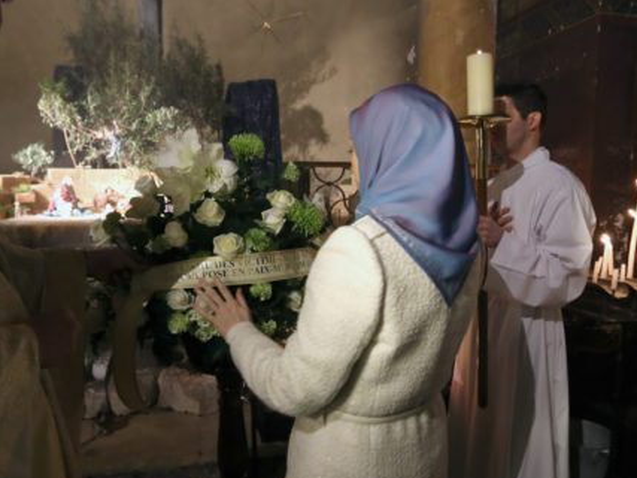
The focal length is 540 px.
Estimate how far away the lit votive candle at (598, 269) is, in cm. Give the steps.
Endpoints: (600, 256), (595, 283)
True size ≈ 16.8 cm
Apparent size = √((600 − 595)² + (283 − 256)²) = 27 px
Depth = focal length × true size / apparent size = 540 × 16.8 / 27 = 336.0 cm
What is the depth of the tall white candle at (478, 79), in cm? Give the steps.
Endpoints: (480, 49), (479, 116)
True size ≈ 22.9 cm
Apparent size = √((480 − 479)² + (116 − 49)²) = 67 px
Depth = focal length × true size / apparent size = 540 × 22.9 / 67 = 184.6 cm
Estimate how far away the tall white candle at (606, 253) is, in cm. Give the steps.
Endpoints: (605, 233), (607, 277)
True size ≈ 27.7 cm
Apparent size = √((607 − 605)² + (277 − 233)²) = 44 px
Depth = focal length × true size / apparent size = 540 × 27.7 / 44 = 340.0 cm
